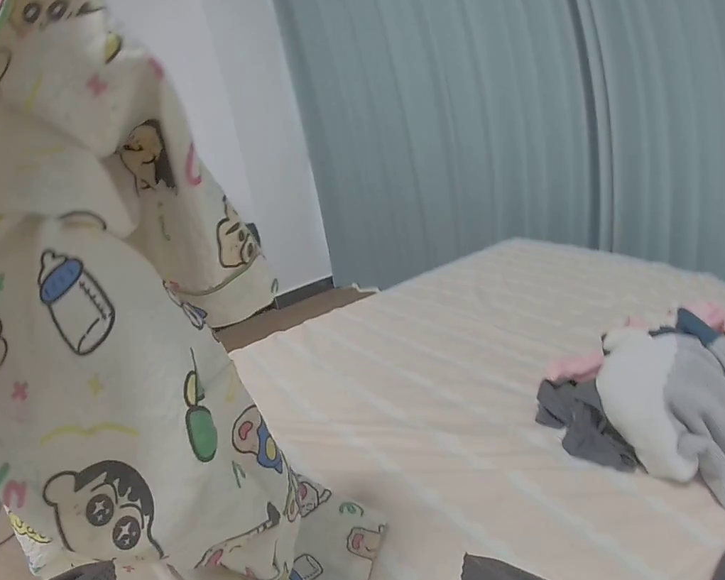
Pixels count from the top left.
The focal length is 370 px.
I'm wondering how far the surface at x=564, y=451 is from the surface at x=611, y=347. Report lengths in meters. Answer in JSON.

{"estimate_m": 0.137}

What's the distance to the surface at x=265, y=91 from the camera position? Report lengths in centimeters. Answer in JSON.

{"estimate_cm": 203.8}

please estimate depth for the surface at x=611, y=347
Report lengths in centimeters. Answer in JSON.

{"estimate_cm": 40.9}

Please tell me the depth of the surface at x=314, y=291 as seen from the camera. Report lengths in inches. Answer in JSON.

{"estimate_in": 95.6}

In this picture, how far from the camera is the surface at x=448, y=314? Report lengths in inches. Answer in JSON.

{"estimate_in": 29.7}

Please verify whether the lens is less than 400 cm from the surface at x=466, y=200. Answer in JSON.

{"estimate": true}

